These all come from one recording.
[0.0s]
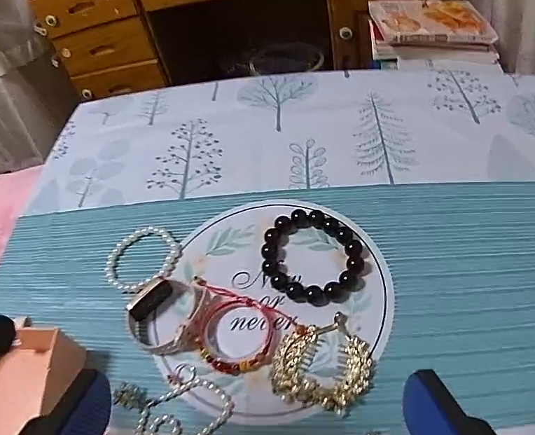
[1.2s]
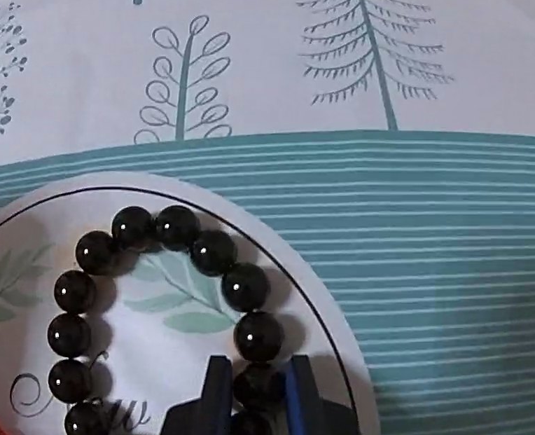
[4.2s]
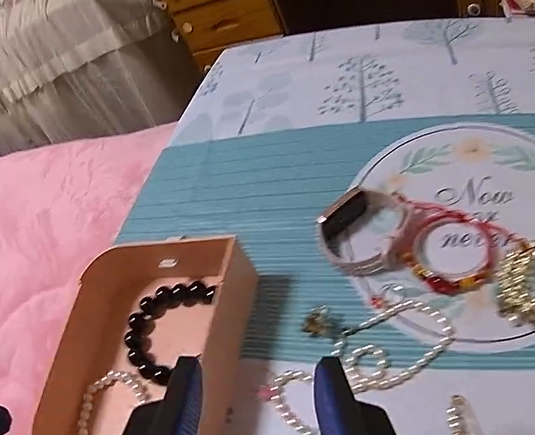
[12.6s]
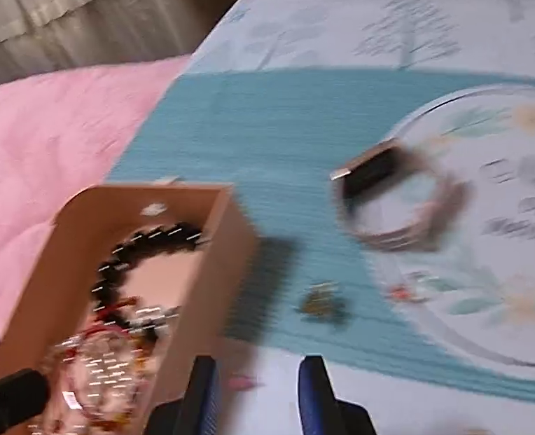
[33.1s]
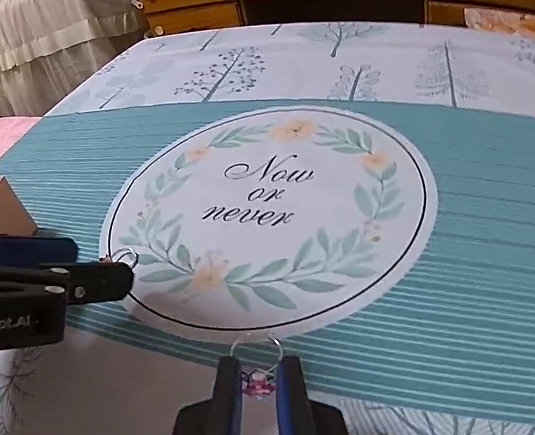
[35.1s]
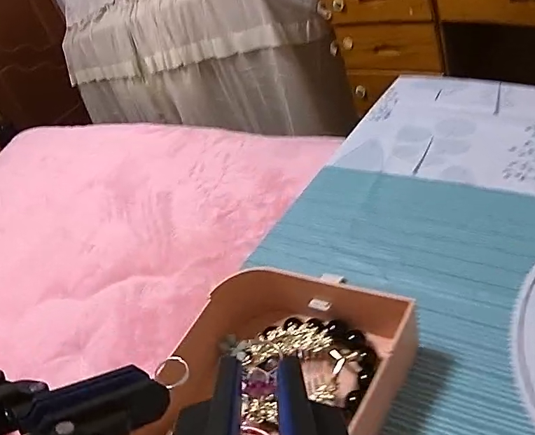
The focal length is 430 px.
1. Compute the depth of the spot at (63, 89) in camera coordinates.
291 cm
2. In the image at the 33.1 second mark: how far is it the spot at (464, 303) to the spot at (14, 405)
22 cm
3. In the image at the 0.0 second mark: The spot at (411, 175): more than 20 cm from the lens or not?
yes
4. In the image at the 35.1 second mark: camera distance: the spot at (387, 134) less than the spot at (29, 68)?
yes
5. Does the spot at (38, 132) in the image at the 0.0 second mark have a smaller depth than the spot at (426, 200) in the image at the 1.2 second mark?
no
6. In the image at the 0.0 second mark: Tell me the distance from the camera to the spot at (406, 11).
81 cm
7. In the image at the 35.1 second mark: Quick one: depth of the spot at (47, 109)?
285 cm
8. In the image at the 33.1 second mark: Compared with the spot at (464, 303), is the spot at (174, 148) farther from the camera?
yes
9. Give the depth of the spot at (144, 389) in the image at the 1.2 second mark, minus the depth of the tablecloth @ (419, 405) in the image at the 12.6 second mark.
-5 cm
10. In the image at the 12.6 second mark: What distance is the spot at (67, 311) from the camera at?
27 cm
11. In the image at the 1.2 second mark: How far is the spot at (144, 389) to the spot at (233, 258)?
5 cm
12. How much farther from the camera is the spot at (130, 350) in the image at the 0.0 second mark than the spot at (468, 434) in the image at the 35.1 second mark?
14 cm
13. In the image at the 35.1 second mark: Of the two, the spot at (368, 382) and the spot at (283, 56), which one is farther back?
the spot at (283, 56)
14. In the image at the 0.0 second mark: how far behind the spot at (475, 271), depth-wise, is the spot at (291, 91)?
19 cm
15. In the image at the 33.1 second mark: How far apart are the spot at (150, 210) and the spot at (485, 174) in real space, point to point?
21 cm
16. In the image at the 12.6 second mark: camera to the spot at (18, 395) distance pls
13 cm
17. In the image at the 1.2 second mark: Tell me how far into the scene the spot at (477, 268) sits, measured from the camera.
13 cm
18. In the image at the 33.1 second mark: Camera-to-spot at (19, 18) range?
125 cm
